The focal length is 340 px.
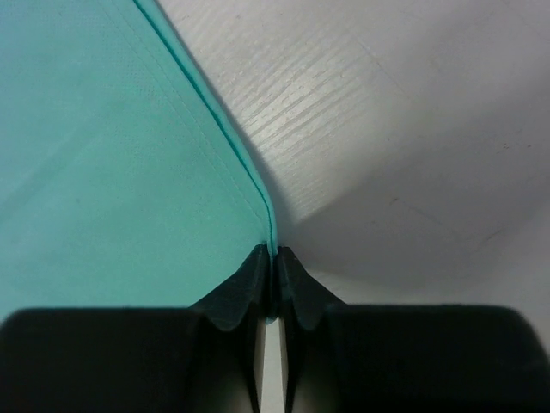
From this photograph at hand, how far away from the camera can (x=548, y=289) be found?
123 mm

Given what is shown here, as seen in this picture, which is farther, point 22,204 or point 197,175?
point 22,204

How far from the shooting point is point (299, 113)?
0.420 ft

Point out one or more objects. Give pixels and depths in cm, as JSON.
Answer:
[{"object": "hem", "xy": [215, 138], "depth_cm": 13.9}]

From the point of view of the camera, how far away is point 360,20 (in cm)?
11.3

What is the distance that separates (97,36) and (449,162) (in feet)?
0.48

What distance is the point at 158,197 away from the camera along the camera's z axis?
154 millimetres

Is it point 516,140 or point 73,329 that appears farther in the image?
point 516,140

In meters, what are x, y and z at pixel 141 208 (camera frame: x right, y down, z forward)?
(-0.062, 0.002, 0.159)

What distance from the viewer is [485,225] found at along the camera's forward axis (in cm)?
12.2

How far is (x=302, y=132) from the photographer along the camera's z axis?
0.427 feet

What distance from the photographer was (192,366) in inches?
1.49

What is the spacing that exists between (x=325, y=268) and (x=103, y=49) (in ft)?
0.43

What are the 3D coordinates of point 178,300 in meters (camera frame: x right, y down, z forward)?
(-0.047, 0.048, 0.169)

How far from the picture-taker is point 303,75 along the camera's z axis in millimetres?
124

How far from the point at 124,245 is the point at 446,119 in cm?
15.2

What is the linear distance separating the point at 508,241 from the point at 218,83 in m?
0.12

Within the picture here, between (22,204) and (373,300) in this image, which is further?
(22,204)
